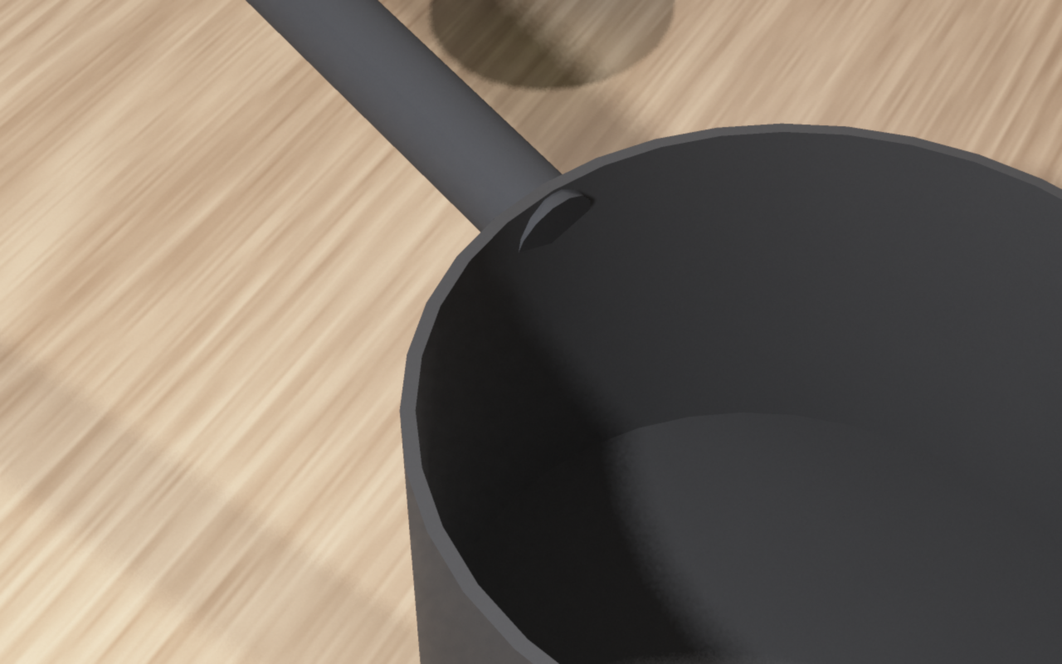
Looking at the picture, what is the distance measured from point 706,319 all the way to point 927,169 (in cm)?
6.8

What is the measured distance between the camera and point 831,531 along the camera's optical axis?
0.442 m

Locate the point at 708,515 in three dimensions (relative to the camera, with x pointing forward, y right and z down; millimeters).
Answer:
(444, 43, 45)

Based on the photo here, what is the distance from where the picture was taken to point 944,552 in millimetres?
438

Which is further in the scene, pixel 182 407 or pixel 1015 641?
pixel 182 407

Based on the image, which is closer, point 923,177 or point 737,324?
point 923,177

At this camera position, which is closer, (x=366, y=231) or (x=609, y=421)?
(x=609, y=421)

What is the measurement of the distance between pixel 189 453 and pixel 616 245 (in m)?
0.126

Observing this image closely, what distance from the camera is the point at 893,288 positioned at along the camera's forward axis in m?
0.432

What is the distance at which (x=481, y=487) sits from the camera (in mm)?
426

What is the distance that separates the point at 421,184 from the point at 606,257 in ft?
0.430

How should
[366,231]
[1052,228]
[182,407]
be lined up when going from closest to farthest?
[1052,228] < [182,407] < [366,231]

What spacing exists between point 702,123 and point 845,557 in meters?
0.171

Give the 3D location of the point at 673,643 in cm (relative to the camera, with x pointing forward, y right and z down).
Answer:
(41.8, 3.3, 7.2)

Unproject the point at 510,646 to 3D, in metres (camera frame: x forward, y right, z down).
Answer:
(0.308, -0.003, 0.053)

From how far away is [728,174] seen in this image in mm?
412

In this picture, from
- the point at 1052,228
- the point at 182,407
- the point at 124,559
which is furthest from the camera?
the point at 182,407

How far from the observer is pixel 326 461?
0.459 m

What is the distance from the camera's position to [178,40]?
1.905 feet

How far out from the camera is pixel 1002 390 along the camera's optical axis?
17.03 inches

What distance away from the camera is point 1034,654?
1.371ft

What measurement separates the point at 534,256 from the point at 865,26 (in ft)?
0.789

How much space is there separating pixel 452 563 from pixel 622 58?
29.4cm
